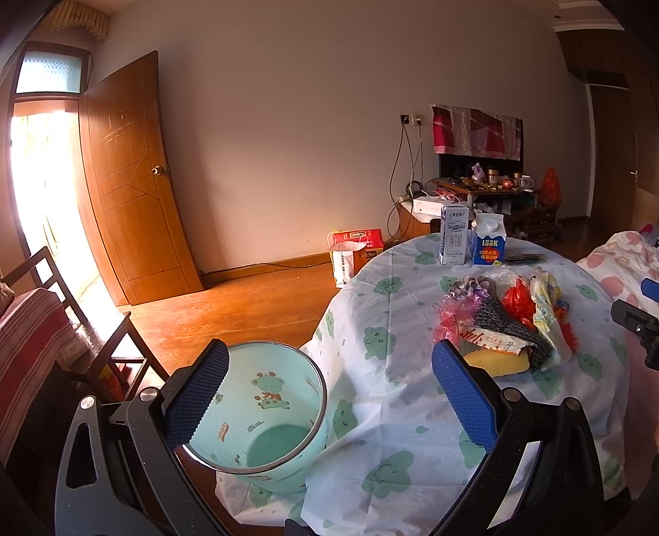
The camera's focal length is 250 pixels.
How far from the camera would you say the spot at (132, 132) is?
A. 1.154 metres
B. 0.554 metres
A. 1.154 metres
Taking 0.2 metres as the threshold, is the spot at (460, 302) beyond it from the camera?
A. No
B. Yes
B. Yes
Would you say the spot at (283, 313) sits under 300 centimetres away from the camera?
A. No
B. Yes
B. Yes
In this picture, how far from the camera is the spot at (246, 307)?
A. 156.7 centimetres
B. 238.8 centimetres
A. 156.7 centimetres
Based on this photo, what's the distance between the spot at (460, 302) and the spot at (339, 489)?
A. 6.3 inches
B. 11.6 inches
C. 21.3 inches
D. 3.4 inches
B. 11.6 inches
